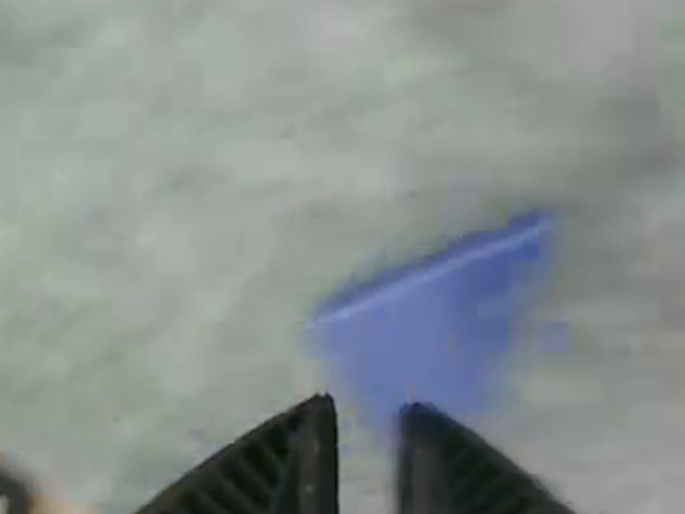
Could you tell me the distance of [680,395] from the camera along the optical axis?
6.18 inches

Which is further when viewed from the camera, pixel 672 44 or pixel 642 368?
pixel 642 368

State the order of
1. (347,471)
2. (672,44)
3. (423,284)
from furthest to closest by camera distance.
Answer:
(347,471) > (423,284) > (672,44)

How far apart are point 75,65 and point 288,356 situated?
0.064m

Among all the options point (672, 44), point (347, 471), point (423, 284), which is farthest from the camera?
point (347, 471)

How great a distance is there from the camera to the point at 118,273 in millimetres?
164

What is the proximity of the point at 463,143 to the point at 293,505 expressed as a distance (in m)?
0.065

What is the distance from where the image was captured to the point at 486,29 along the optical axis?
134mm

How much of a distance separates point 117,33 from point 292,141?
0.033 meters

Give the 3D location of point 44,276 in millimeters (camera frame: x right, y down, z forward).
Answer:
(-56, 4, 166)

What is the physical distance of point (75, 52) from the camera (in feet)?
0.480

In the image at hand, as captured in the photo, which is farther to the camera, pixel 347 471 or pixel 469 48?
pixel 347 471

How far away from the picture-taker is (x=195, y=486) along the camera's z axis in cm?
10.6

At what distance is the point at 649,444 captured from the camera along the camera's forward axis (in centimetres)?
16.3

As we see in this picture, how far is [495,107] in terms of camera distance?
139 mm

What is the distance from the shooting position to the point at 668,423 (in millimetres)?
160

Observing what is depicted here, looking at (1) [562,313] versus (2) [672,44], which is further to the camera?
(1) [562,313]

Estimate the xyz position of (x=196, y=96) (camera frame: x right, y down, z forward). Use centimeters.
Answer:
(-2.4, -2.7, 14.6)

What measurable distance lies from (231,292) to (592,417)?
7.3cm

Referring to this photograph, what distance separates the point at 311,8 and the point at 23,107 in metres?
0.053

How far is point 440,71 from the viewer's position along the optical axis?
0.453 ft

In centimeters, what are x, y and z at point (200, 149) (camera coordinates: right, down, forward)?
(-2.4, -1.8, 15.0)
